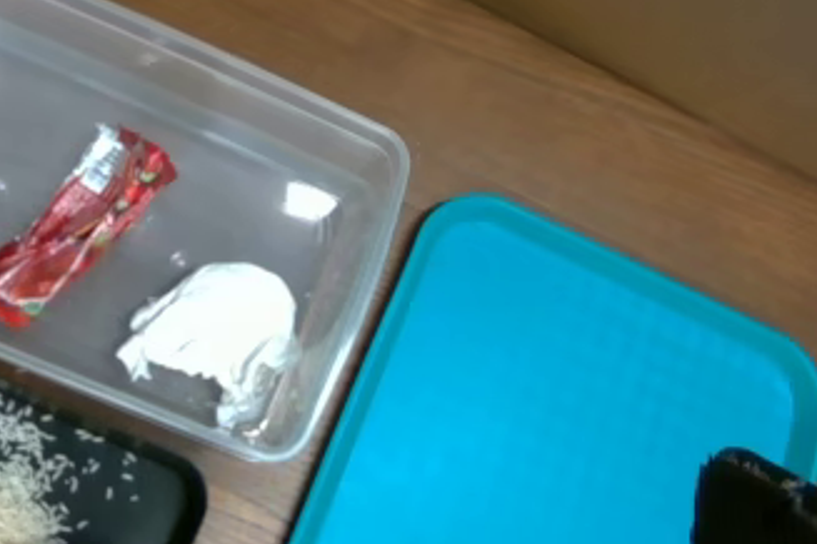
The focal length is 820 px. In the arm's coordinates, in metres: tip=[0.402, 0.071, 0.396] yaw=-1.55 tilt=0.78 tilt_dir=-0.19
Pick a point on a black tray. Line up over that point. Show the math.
Black tray: pixel (136, 500)
Going straight down, the gripper lands at: (166, 454)
Gap right in the image: about -0.016 m
Gap up in the image: about -0.026 m
Image right, in the arm's axes = (cos(yaw), sin(yaw)) = (cos(-1.55), sin(-1.55)) = (0.021, -1.000)
Image up, in the arm's axes = (-sin(yaw), cos(yaw)) = (1.000, 0.021)
Move = gap right * image right + gap up * image up = -0.016 * (0.021, -1.000) + (-0.026) * (1.000, 0.021) = (-0.026, 0.015) m
New position = tip + move = (0.402, 0.071) + (-0.026, 0.015) = (0.376, 0.086) m
Length of the move = sqrt((-0.026)^2 + 0.015^2) = 0.030 m
Lined up to begin with (within 0.02 m)? 0.030 >= 0.02, so no
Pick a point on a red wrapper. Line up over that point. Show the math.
Red wrapper: pixel (123, 170)
Going straight down, the gripper lands at: (166, 454)
Gap right in the image: about -0.037 m
Gap up in the image: about 0.159 m
Image right, in the arm's axes = (cos(yaw), sin(yaw)) = (cos(-1.55), sin(-1.55)) = (0.021, -1.000)
Image up, in the arm's axes = (-sin(yaw), cos(yaw)) = (1.000, 0.021)
Move = gap right * image right + gap up * image up = -0.037 * (0.021, -1.000) + 0.159 * (1.000, 0.021) = (0.158, 0.040) m
New position = tip + move = (0.402, 0.071) + (0.158, 0.040) = (0.560, 0.111) m
Length of the move = sqrt(0.158^2 + 0.040^2) = 0.163 m
Lined up to begin with (within 0.02 m)? 0.163 >= 0.02, so no
